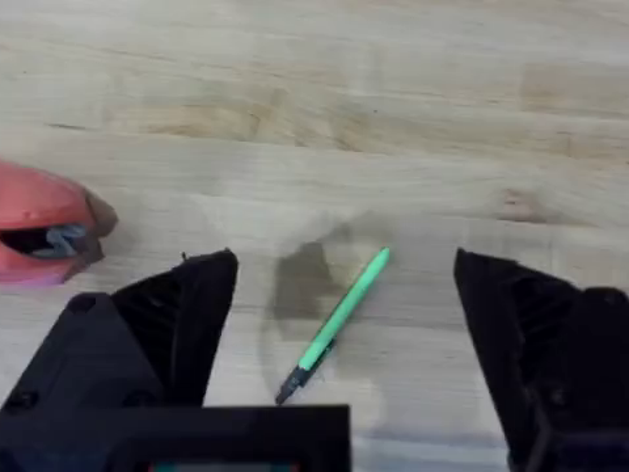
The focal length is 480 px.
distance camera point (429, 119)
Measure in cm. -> 38.5
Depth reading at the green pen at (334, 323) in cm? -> 37.3
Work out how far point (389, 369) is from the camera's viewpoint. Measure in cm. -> 37.7
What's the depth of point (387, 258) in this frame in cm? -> 37.8
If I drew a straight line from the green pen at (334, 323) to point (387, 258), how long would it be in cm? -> 6.5
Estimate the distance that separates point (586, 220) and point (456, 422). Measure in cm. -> 19.3
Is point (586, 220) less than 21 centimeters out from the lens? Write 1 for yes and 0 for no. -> 0
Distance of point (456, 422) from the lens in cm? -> 37.4
